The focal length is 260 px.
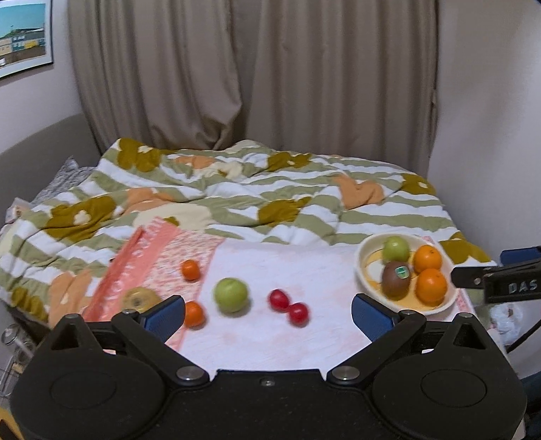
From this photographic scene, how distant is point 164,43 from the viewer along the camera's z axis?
1.102 meters

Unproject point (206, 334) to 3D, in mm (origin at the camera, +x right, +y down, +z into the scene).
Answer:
(-91, 161, 342)

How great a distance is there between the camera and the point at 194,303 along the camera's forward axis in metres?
0.353

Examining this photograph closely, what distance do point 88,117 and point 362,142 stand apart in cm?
175.5

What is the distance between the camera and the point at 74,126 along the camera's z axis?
3.986ft

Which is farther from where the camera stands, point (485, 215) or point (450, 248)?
point (485, 215)

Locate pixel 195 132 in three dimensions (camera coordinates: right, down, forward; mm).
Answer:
(-428, -503, 1416)

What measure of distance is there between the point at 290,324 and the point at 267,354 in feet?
0.192

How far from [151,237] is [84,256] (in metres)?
0.459

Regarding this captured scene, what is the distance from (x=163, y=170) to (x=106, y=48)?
96.6 centimetres

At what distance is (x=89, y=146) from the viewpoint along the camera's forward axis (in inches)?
53.85

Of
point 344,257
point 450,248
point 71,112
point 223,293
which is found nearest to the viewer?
point 223,293

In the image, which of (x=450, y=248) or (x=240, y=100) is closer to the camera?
(x=450, y=248)

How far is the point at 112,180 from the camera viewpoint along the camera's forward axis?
1.048m

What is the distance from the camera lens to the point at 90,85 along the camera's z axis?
4.009 ft

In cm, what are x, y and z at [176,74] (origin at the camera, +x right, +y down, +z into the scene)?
(-50.0, -79.2, 120.5)

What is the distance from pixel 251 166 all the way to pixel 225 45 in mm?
664

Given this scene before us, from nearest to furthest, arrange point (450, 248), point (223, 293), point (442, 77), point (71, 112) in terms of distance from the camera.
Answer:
point (223, 293)
point (450, 248)
point (442, 77)
point (71, 112)

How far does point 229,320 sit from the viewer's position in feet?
1.197

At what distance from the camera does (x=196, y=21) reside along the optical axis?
40.91 inches

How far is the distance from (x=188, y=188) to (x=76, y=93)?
1.192 metres

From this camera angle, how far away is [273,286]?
0.418 m

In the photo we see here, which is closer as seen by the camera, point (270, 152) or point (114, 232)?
point (114, 232)
